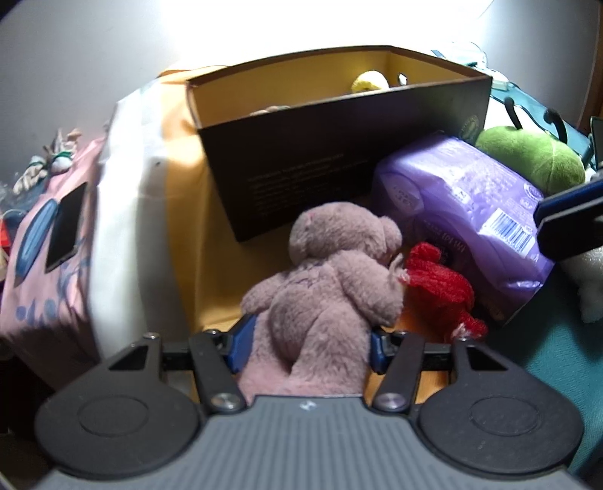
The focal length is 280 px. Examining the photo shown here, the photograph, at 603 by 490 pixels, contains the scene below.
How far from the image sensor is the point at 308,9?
441 mm

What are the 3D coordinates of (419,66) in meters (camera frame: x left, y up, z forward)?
(-0.158, 0.269, 0.322)

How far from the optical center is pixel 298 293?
0.134m

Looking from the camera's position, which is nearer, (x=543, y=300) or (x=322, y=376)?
(x=322, y=376)

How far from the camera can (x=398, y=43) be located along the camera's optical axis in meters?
0.535

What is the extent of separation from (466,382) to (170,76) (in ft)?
1.843

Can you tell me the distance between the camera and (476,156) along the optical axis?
0.192 metres

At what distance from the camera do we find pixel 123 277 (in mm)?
233

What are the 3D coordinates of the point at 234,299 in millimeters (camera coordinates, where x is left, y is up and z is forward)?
(57, -36, 202)

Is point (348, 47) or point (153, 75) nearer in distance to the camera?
point (348, 47)

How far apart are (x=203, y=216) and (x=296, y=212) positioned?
9.8cm

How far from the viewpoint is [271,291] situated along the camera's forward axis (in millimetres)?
152

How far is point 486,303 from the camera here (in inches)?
6.46

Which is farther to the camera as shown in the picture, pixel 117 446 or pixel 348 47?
pixel 348 47

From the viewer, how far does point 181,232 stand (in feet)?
0.921

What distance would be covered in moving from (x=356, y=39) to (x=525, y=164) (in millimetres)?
549

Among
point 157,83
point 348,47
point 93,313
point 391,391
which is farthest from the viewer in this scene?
point 157,83

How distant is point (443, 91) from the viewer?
19.8 cm

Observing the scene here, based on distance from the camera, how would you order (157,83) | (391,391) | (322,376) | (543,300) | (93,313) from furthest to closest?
(157,83), (93,313), (543,300), (322,376), (391,391)

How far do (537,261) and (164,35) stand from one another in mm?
684

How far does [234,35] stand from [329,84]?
290mm

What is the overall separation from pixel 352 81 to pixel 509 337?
0.397 meters

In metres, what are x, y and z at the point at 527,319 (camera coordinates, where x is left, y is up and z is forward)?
(-0.165, -0.052, 0.162)
